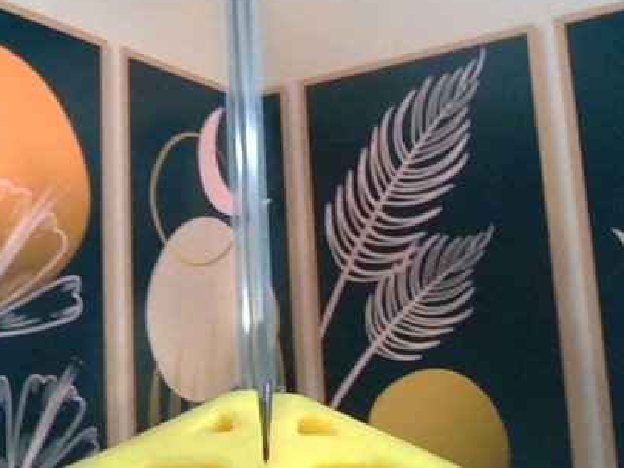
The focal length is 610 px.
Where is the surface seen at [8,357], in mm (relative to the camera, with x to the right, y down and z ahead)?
(-293, 120, 569)

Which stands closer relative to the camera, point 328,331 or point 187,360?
point 187,360

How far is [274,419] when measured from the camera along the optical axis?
0.270 ft

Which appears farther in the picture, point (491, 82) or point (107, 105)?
point (491, 82)

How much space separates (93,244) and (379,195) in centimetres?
38.3

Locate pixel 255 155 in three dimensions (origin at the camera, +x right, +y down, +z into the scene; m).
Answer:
(-0.086, -0.119, 0.918)

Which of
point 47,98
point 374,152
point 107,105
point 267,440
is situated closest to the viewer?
point 267,440

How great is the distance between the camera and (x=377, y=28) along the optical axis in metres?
0.849

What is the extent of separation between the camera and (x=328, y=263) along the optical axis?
0.876 meters

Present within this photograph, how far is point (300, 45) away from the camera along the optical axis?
90.7cm

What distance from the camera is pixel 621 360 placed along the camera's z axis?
706mm

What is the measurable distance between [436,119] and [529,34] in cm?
14.7

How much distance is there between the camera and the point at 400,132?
0.829 m

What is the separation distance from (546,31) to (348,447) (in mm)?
772

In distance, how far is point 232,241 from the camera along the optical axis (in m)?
0.914

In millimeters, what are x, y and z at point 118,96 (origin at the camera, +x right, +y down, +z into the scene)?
(-237, -168, 722)

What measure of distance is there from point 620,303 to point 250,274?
474 millimetres

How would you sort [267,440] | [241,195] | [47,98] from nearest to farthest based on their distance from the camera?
[267,440], [47,98], [241,195]

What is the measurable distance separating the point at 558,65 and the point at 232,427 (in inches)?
29.83

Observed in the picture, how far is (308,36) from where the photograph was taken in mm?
902

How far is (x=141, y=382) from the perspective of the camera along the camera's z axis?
0.725m

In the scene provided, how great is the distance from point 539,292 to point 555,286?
0.018 metres
